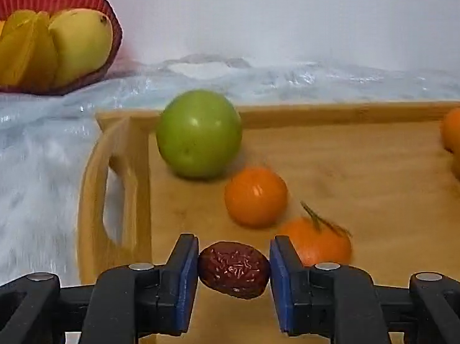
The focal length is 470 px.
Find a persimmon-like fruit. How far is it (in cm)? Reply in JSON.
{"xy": [255, 194], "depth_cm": 26.5}
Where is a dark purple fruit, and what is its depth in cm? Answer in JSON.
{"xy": [231, 268], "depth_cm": 13.8}
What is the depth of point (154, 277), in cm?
10.6
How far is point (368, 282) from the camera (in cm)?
9.5
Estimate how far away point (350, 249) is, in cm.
22.8
